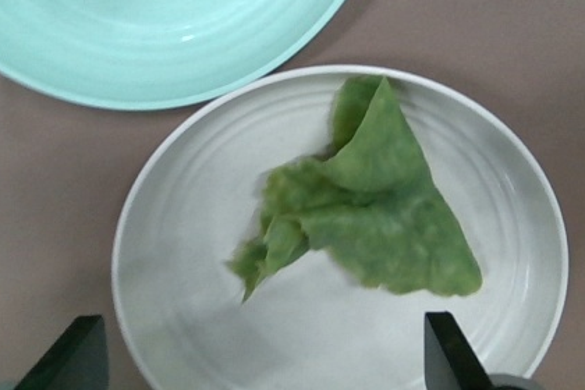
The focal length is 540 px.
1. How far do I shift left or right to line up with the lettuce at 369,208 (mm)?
39 millimeters right
